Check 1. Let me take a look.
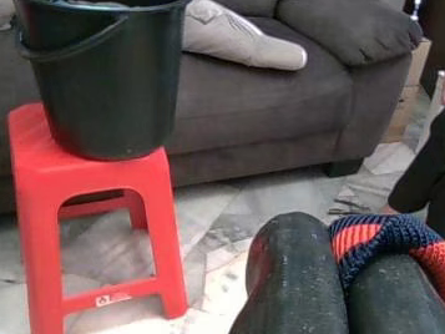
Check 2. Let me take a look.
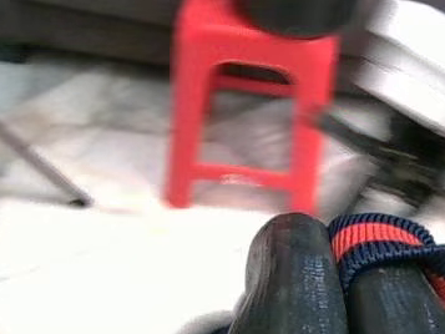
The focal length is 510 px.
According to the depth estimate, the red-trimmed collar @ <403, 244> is 7.2 cm from the camera.
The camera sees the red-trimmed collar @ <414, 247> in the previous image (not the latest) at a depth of 7.3 cm.
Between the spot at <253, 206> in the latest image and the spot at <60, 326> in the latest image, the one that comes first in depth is the spot at <60, 326> in the latest image.
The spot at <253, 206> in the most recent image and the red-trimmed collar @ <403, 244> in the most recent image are 105.3 cm apart.
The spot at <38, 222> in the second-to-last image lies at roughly 96.0 cm from the camera.
